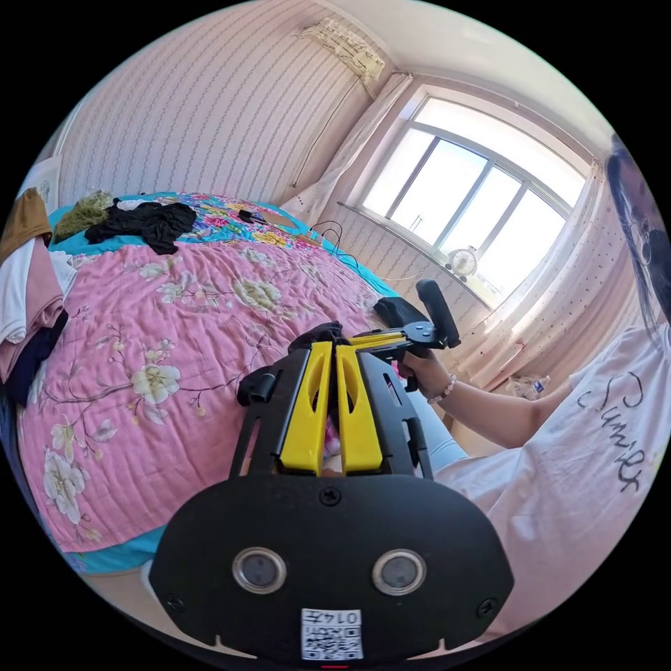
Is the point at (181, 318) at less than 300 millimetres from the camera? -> No.
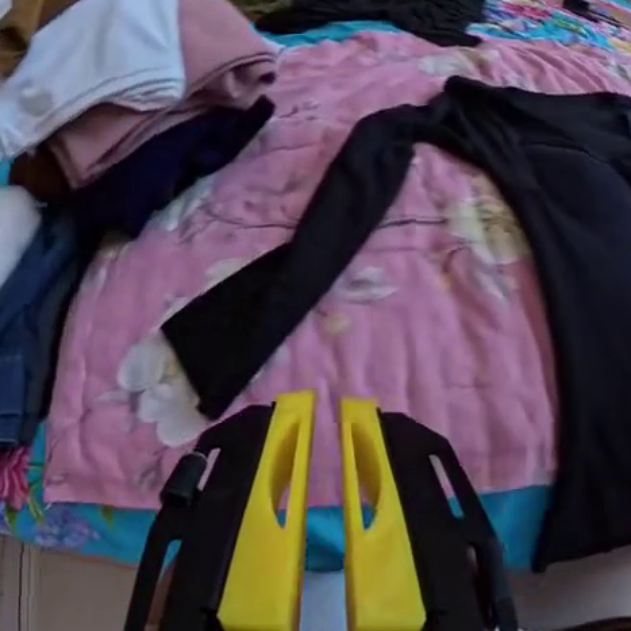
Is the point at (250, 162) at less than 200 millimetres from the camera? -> No.
